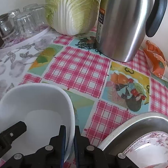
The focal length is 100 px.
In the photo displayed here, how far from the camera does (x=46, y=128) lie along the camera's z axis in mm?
142

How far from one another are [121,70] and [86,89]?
0.352 ft

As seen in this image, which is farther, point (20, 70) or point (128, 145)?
point (20, 70)

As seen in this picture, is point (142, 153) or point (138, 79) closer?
point (142, 153)

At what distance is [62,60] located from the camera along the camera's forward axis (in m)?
0.233

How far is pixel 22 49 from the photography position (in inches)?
10.13

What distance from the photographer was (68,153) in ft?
0.277

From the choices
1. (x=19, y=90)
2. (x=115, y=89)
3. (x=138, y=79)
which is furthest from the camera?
(x=138, y=79)

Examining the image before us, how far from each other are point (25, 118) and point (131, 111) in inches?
7.83

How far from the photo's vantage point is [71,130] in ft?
0.316

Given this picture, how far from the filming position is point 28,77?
0.202 meters

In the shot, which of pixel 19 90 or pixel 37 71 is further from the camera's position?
pixel 37 71

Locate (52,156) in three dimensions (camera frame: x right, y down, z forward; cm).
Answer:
(-2.3, 5.5, 6.0)

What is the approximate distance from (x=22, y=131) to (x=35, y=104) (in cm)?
4.8

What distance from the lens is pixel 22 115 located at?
138 millimetres

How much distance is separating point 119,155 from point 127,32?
0.224 m

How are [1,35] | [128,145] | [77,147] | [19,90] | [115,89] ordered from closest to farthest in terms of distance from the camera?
[77,147], [128,145], [19,90], [115,89], [1,35]

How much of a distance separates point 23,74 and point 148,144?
28.7 cm

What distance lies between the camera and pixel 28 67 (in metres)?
0.218

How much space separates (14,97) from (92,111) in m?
0.131

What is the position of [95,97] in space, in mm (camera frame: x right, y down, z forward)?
(21, 25, 190)

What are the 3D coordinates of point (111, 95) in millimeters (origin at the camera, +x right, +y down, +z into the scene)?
(54, 22, 195)

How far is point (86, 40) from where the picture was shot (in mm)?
291
